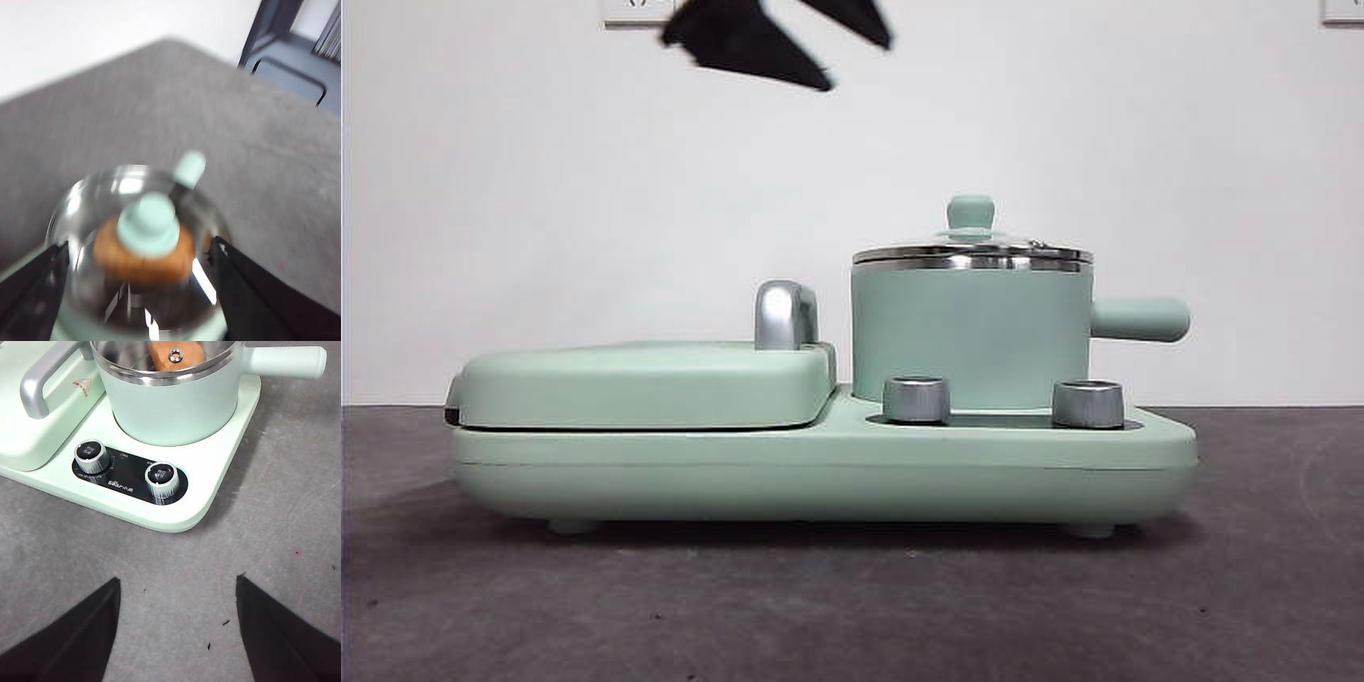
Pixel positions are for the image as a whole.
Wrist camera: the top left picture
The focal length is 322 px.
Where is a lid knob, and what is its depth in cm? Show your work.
Location: (148, 224)
Opposite edges: (133, 202), (167, 254)
Size in the image = √((167 - 133)² + (254 - 202)²) = 62 px
True size ≈ 4.7 cm
Distance from the camera = focal length × true size / size in the image = 322 × 4.7 / 62 = 24.4 cm
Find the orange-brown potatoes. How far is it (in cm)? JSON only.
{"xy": [141, 261], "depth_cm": 25.3}
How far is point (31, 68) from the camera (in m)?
0.596
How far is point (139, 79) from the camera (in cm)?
70.3
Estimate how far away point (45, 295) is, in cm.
9.8
